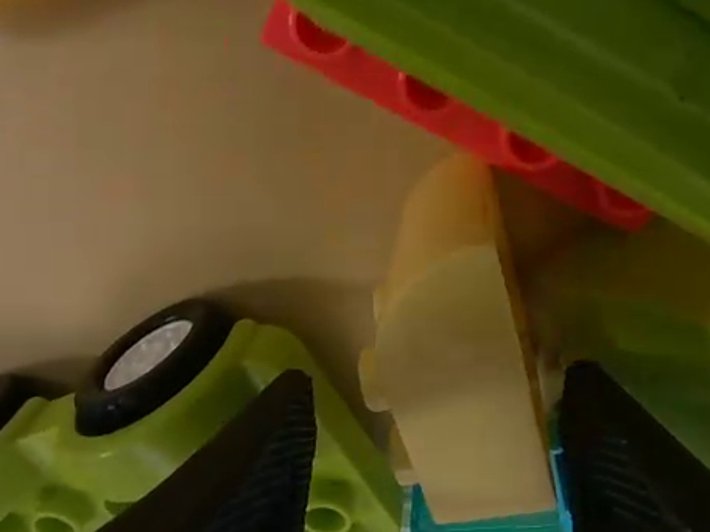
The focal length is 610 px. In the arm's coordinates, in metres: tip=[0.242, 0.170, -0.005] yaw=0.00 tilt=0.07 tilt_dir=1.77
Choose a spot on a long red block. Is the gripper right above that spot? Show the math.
Long red block: at (432, 112)
Where the gripper would land: (440, 400)
Gap right in the image: about -0.001 m
Gap up in the image: about 0.045 m
Image right, in the arm's axes = (cos(yaw), sin(yaw)) = (cos(0.00), sin(0.00)) = (1.000, 0.000)
Image up, in the arm's axes = (-sin(yaw), cos(yaw)) = (0.000, 1.000)
Move = gap right * image right + gap up * image up = -0.001 * (1.000, 0.000) + 0.045 * (0.000, 1.000) = (-0.001, 0.045) m
Target = tip + move = (0.242, 0.170) + (-0.001, 0.045) = (0.241, 0.215) m
Distance to move = sqrt((-0.001)^2 + 0.045^2) = 0.045 m
Lined up (within 0.02 m)? 0.045 >= 0.02, so no
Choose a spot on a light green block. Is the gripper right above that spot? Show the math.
Light green block: at (657, 346)
Where the gripper would land: (440, 400)
Gap right in the image: about 0.030 m
Gap up in the image: about 0.015 m
Image right, in the arm's axes = (cos(yaw), sin(yaw)) = (cos(0.00), sin(0.00)) = (1.000, 0.000)
Image up, in the arm's axes = (-sin(yaw), cos(yaw)) = (0.000, 1.000)
Move = gap right * image right + gap up * image up = 0.030 * (1.000, 0.000) + 0.015 * (0.000, 1.000) = (0.030, 0.015) m
Target = tip + move = (0.242, 0.170) + (0.030, 0.015) = (0.272, 0.185) m
Distance to move = sqrt(0.030^2 + 0.015^2) = 0.034 m
Lined up (within 0.02 m)? 0.034 >= 0.02, so no
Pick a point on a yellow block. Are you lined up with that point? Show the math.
Yellow block: at (463, 409)
Where the gripper would land: (440, 400)
Gap right in the image: about 0.003 m
Gap up in the image: about 0.006 m
Image right, in the arm's axes = (cos(yaw), sin(yaw)) = (cos(0.00), sin(0.00)) = (1.000, 0.000)
Image up, in the arm's axes = (-sin(yaw), cos(yaw)) = (0.000, 1.000)
Move = gap right * image right + gap up * image up = 0.003 * (1.000, 0.000) + 0.006 * (0.000, 1.000) = (0.003, 0.006) m
Target = tip + move = (0.242, 0.170) + (0.003, 0.006) = (0.245, 0.176) m
Distance to move = sqrt(0.003^2 + 0.006^2) = 0.007 m
Lined up (within 0.02 m)? 0.007 < 0.02, so yes
